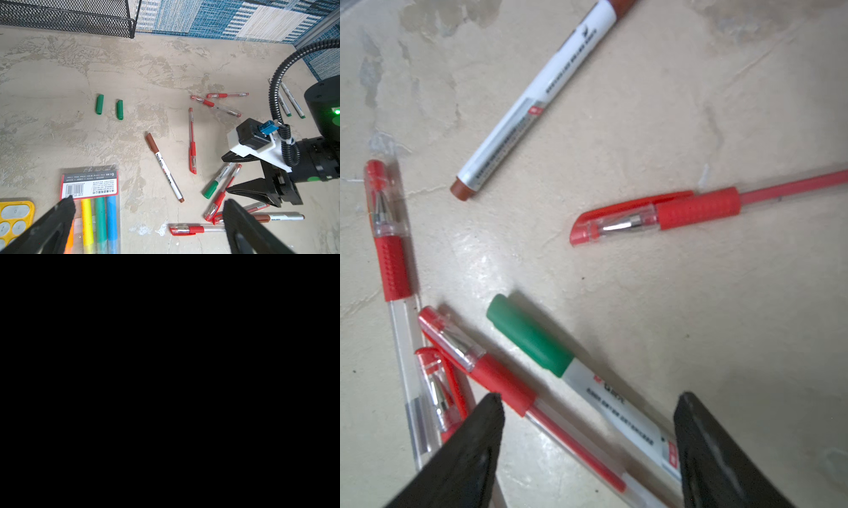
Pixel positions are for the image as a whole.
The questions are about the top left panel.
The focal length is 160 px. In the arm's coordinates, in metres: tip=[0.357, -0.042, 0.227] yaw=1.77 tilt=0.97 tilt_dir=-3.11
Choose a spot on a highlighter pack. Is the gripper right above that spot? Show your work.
Highlighter pack: at (98, 215)
Spot straight below the gripper: (121, 206)
Gap right in the image ≈ -0.037 m
Gap up in the image ≈ -0.011 m
Image right, in the arm's axes = (cos(yaw), sin(yaw)) = (cos(1.77), sin(1.77)) = (-0.198, 0.980)
Image up, in the arm's axes = (-sin(yaw), cos(yaw)) = (-0.980, -0.198)
Move = gap right × image right + gap up × image up = -0.037 × (-0.198, 0.980) + (-0.011) × (-0.980, -0.198) = (0.018, -0.034) m
New position = tip + move = (0.357, -0.042) + (0.018, -0.034) = (0.375, -0.076) m
Length of the move = √(0.018² + (-0.034)²) = 0.038 m
Lined up (within 0.02 m)? 0.038 ≥ 0.02, so no
